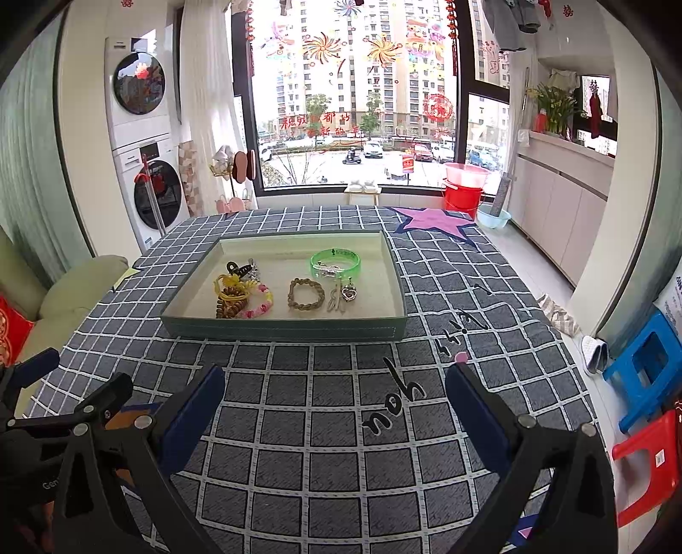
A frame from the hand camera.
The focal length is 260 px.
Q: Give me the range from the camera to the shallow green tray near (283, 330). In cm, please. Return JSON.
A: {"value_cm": 26.6}
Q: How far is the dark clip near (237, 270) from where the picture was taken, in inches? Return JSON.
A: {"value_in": 14.2}
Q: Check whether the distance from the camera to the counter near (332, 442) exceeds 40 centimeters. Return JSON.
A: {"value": false}
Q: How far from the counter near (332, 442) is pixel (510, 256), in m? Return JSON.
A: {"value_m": 1.792}
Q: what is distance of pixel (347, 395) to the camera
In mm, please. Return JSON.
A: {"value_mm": 224}
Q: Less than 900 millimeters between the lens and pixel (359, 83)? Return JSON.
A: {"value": false}
